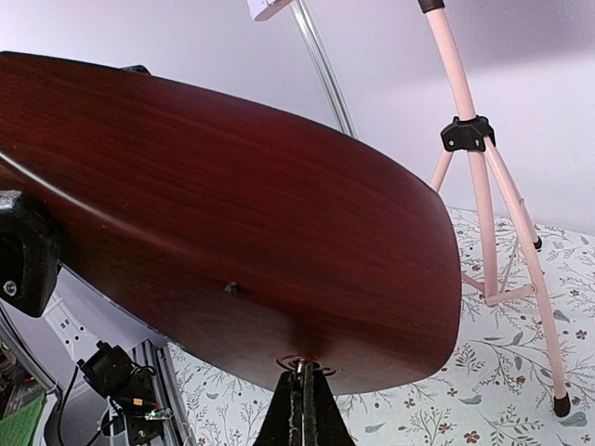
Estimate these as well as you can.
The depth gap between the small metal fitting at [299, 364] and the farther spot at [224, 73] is 0.588 meters.
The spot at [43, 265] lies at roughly 0.077 meters from the camera.
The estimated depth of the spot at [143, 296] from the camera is 0.088 meters.
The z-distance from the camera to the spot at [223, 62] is 0.674 meters.
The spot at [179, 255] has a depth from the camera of 0.067 meters.
